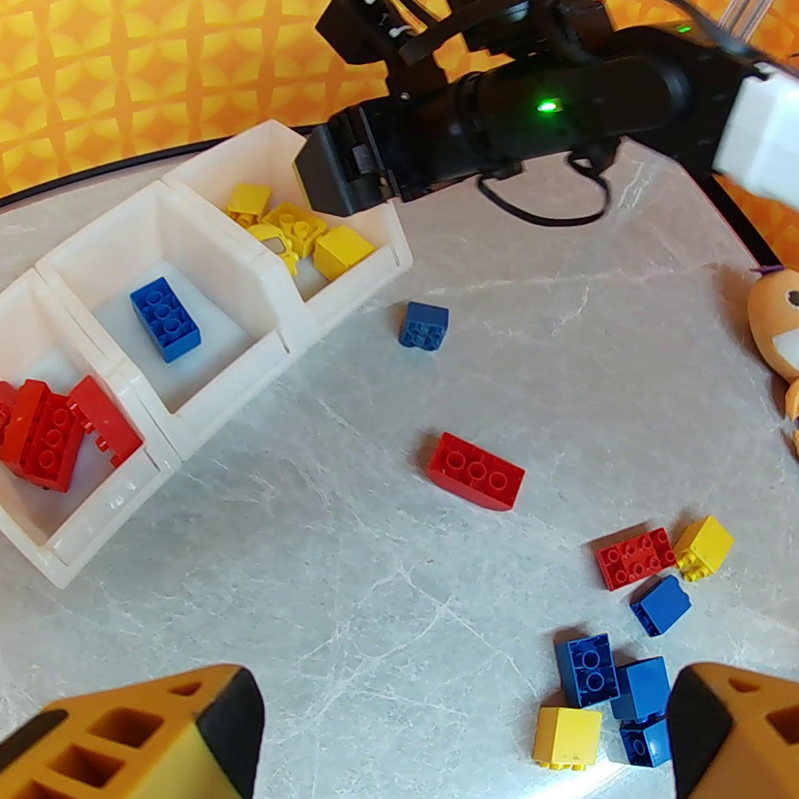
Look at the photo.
**Question:** If this picture were projected onto a translucent screen, which side would the blue lego at pixel <159, 308> be on for someone watching from behind it: left or right?
**Answer:** right

**Question:** If a sideways scanning beam hits the blue lego at pixel <159, 308> after the blue brick at pixel <656, 608>, is it travelling toward the right or left?
**Answer:** left

**Question:** Cutting away the image from the bottom up, is the red lego at pixel <459, 468> gone before the blue lego at pixel <159, 308>?
**Answer:** yes

**Question:** Which edge of the image, left or right, should be trimmed inward to remove the blue brick at pixel <656, 608> while keeping the red lego at pixel <459, 468>?
**Answer:** right

